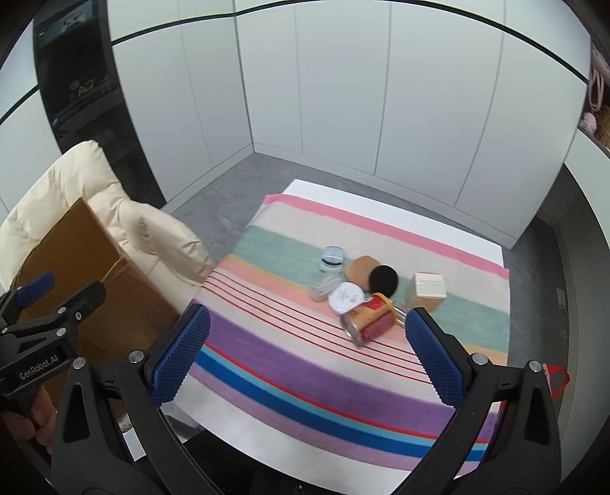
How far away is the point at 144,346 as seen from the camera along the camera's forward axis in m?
0.285

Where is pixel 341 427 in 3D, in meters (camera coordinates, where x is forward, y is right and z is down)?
(0.234, 0.046, 0.247)

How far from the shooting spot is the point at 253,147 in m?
1.598

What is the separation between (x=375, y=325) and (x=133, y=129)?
4.010 ft

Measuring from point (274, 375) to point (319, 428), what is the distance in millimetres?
101

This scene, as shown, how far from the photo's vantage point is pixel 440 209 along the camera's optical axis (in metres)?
1.107

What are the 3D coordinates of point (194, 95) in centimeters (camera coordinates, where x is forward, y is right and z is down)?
(99.0, -60.3, -78.6)

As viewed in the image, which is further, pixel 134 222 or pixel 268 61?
pixel 268 61

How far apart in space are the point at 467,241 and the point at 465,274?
0.306 feet

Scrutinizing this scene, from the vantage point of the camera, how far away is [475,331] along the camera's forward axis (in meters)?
0.300

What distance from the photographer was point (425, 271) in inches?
15.31

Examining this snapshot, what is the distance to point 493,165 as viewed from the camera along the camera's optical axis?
2.520 ft

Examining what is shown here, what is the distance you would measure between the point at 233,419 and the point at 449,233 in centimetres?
53.0

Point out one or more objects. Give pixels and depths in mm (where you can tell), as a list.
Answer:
- white round lidded jar [346, 298]: 348 mm
- pale blue-lidded container [333, 257]: 401 mm
- clear small jar [323, 288]
- red-and-gold can [367, 320]: 285 mm
- beige square box [426, 291]: 308 mm
- table [305, 461]

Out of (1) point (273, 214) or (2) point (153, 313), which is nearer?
(2) point (153, 313)

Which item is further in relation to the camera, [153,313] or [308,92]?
[308,92]

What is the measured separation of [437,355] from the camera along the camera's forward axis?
72 mm

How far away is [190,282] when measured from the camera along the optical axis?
44.0cm
